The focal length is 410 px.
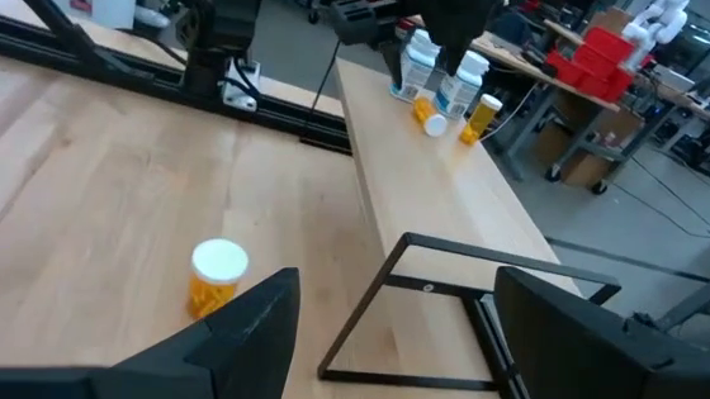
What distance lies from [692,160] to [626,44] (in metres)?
3.78

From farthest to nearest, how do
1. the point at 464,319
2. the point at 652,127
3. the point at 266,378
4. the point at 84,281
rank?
the point at 652,127 > the point at 464,319 > the point at 84,281 > the point at 266,378

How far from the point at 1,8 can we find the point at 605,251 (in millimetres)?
3264

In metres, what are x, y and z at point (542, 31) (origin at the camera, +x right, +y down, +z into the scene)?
(1.730, -1.558, 3.804)

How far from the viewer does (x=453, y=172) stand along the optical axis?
445 millimetres

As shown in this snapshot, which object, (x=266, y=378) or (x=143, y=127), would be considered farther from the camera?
(x=143, y=127)

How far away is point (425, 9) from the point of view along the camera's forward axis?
0.36 metres

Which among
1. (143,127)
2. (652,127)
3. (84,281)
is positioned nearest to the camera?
(84,281)

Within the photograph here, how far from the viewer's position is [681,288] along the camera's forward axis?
9.362ft

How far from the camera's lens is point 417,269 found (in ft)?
0.96

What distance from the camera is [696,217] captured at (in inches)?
166.90

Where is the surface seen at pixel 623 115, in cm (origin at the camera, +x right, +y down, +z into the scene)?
(215.6, -67.2, 327.7)

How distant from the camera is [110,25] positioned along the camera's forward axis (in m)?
2.13

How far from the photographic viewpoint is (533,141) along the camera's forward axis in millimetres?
3806

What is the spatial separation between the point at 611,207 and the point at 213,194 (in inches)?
155.04

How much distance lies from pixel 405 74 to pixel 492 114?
123mm

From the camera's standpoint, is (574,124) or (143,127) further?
(574,124)

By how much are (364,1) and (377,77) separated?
203 mm

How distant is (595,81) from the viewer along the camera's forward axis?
2750 mm

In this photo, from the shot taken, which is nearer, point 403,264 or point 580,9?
point 403,264

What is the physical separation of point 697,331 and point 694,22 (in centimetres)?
328.3

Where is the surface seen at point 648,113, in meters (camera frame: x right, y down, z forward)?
(2.421, -0.710, 3.358)

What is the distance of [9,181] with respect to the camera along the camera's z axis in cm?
39.2
